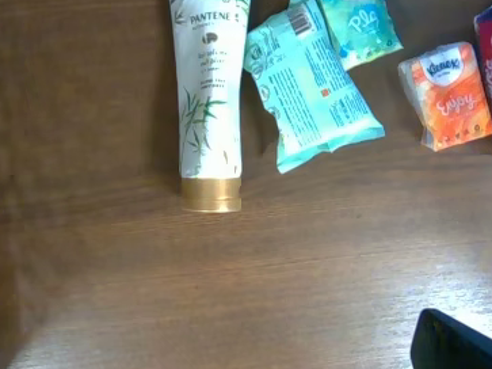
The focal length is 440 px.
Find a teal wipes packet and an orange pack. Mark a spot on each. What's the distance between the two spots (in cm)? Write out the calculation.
Teal wipes packet: at (313, 101), depth ≈ 32.8 cm
Orange pack: at (439, 76), depth ≈ 33.7 cm
Difference across the image ≈ 10.2 cm
Depth difference = 33.7 - 32.8 = 0.9 cm
Distance = √(difference across the image² + depth difference²) = √(10.2² + 0.9²) = 10.2 cm
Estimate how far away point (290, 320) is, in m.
0.397
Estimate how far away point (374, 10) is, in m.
0.324
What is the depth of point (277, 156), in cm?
35.1
